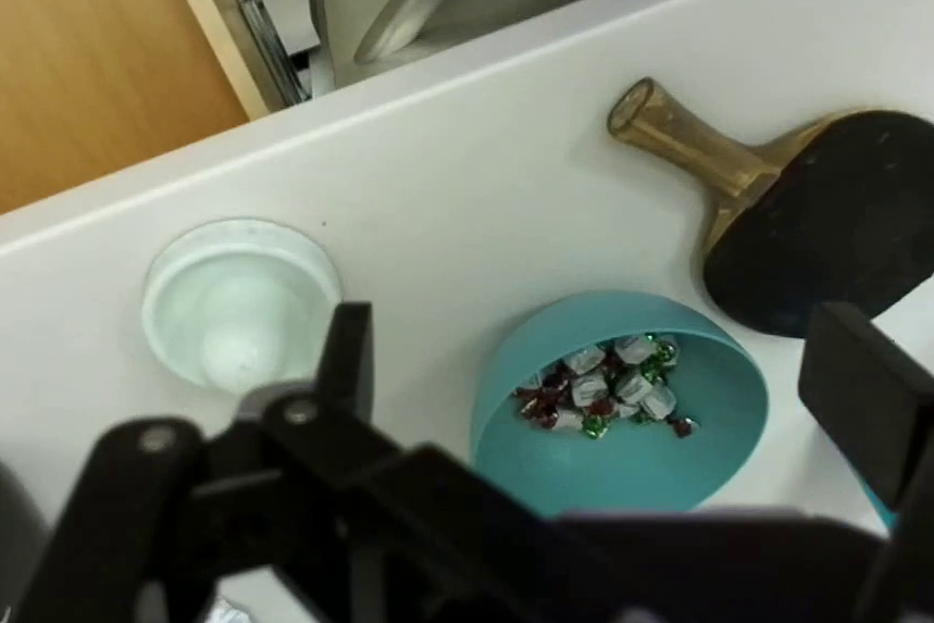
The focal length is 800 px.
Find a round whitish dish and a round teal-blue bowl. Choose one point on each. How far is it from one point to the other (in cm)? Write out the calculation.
Round whitish dish: pixel (197, 300), depth ≈ 41.3 cm
Round teal-blue bowl: pixel (606, 465), depth ≈ 52.6 cm
Gap across the image ≈ 26.3 cm
Depth gap = 52.6 - 41.3 = 11.3 cm
Straight-line distance = √(gap across the image² + depth gap²) = √(26.3² + 11.3²) = 28.6 cm
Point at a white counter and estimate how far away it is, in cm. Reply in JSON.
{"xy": [431, 165], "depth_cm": 40.2}
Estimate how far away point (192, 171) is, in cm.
39.0
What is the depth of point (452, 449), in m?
0.528
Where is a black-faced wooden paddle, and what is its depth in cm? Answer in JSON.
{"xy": [838, 226], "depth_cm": 44.9}
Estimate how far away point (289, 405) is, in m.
0.115
